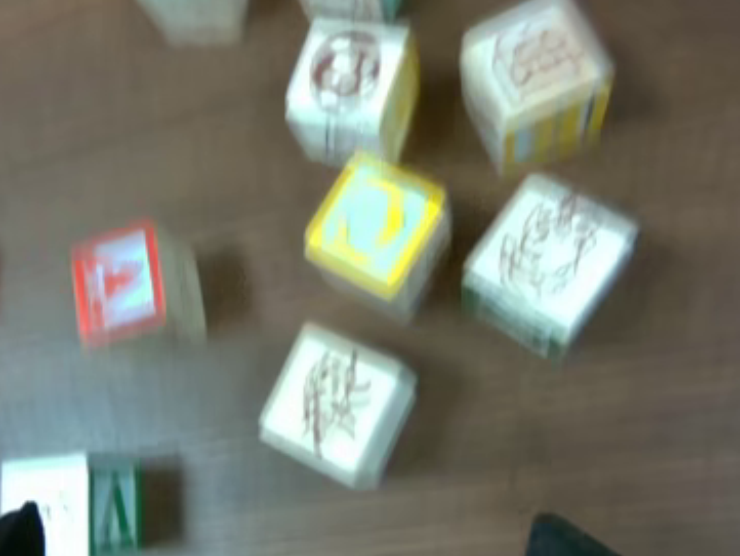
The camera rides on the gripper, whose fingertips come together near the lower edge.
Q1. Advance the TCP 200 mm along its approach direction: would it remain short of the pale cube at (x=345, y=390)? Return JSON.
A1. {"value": false}

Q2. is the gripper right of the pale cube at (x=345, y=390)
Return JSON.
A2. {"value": false}

